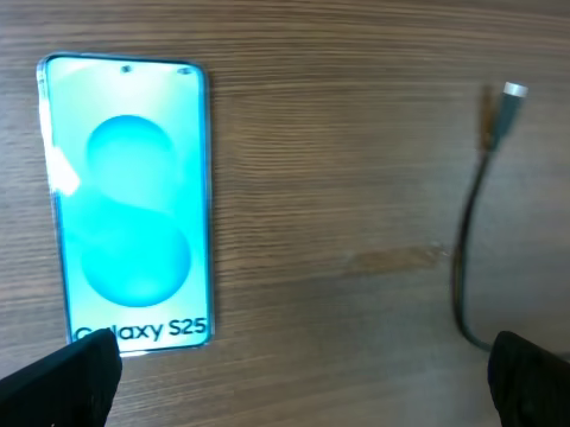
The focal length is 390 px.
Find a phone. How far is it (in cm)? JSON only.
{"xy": [124, 104], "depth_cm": 17.6}
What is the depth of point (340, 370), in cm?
24.3
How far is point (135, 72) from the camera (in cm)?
17.6
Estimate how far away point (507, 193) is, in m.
0.253
